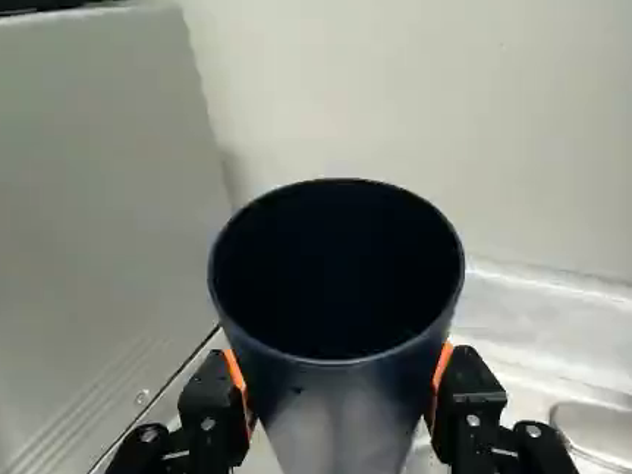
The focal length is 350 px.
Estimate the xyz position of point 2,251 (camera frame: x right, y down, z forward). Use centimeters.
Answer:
(-17.7, 0.9, 20.8)

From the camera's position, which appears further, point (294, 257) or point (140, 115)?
point (140, 115)

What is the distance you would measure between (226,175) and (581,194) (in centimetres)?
38.5

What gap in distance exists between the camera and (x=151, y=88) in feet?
0.927

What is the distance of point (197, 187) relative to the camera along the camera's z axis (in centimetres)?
34.0

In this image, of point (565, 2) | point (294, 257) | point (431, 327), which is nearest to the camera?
point (431, 327)

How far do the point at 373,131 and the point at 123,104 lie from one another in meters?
0.211

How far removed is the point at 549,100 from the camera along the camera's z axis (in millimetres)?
277

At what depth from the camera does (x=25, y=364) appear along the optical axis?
224 millimetres

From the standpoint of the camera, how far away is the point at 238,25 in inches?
14.12

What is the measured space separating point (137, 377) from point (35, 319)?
0.110 meters

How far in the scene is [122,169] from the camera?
0.271 meters

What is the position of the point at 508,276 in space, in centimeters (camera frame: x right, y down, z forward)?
(19.5, 4.1, 34.2)

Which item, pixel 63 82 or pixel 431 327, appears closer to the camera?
pixel 431 327

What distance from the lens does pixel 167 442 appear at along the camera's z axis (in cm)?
11.8

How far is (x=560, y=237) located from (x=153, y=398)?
1.362 feet

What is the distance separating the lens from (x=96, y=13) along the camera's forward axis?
0.781 ft
